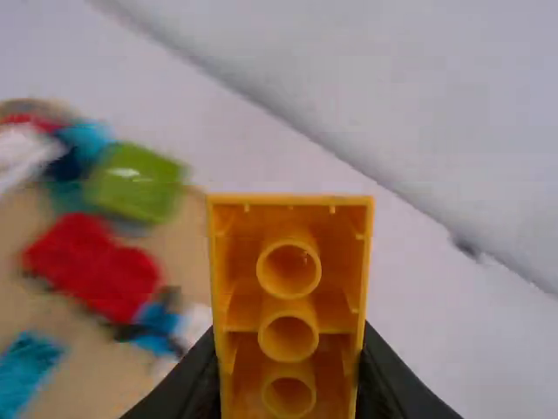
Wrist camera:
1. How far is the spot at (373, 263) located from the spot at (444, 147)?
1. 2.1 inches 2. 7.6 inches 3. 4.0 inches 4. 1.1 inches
2
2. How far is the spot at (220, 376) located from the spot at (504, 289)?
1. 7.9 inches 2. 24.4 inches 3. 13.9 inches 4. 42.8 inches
2
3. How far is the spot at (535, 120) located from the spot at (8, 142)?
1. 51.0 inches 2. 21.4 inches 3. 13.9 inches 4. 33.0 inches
2
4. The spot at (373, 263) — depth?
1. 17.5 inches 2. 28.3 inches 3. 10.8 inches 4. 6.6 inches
1
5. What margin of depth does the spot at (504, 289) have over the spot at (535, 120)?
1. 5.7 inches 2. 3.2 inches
1
